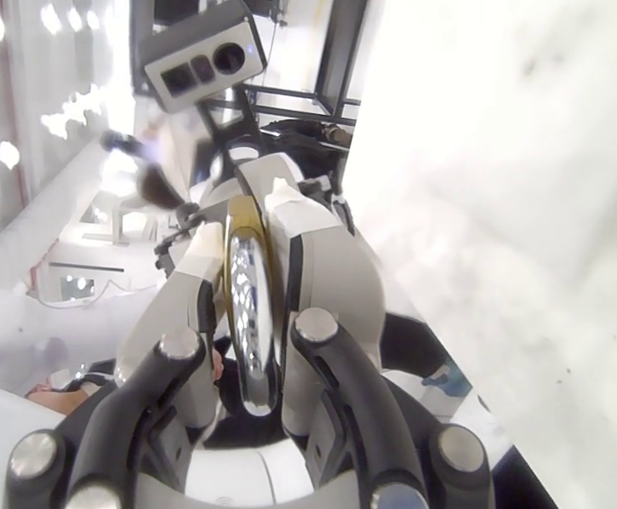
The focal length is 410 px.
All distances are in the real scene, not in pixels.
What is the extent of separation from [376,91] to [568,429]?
0.444 m

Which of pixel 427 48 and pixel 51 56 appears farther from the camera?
pixel 51 56

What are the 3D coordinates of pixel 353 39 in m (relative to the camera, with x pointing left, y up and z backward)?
(-0.144, 0.690, -1.299)

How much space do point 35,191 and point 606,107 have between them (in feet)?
21.494

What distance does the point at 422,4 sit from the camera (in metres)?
0.443

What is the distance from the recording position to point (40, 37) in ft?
15.141

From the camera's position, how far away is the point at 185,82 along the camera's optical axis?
8.49 inches

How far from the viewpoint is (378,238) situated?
52.2 cm

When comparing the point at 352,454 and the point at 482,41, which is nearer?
the point at 352,454

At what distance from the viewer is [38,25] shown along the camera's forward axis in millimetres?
4531

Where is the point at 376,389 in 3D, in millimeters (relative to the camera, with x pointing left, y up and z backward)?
(-13, -26, -81)

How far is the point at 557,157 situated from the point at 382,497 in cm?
27.2

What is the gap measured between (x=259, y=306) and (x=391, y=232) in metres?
0.389

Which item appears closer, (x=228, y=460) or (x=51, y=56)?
(x=228, y=460)

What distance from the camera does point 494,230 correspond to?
1.060 ft

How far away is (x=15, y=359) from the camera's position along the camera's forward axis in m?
0.429

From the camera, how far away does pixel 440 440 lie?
80 mm
